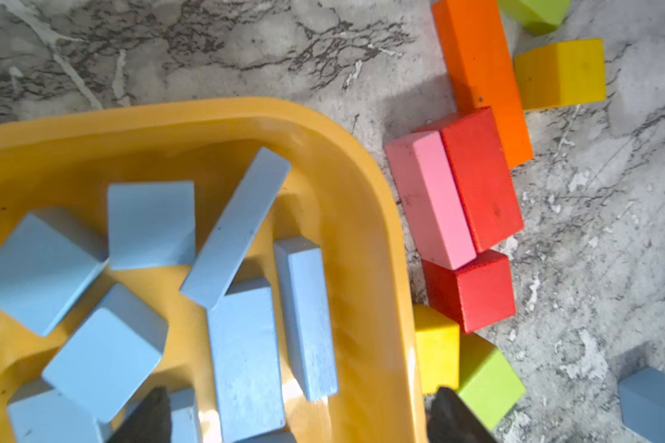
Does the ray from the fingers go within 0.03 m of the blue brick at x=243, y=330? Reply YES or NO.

NO

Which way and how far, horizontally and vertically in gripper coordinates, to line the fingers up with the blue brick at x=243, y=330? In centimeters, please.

left 2.1 cm; down 4.1 cm

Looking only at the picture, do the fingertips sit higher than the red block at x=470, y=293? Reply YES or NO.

NO

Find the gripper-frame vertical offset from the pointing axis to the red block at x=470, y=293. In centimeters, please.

down 3.9 cm

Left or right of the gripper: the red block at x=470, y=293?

right

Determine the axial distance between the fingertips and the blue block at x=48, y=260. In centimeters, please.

4.7 cm

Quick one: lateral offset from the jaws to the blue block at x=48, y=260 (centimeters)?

left 8.3 cm

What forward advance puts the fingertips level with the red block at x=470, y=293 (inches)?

3.2 in

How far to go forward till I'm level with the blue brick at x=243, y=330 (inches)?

2.4 in

